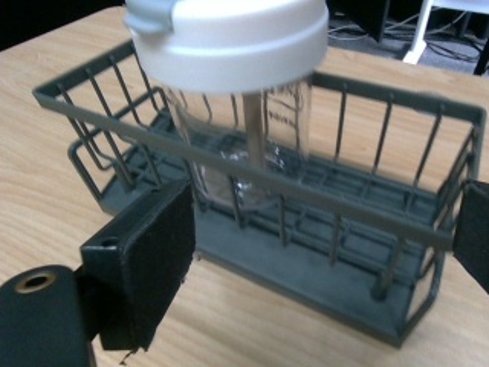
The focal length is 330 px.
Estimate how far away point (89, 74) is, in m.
0.20
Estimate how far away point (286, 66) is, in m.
0.12
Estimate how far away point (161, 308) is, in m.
0.07
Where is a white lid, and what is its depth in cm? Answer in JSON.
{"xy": [231, 46], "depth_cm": 11.1}
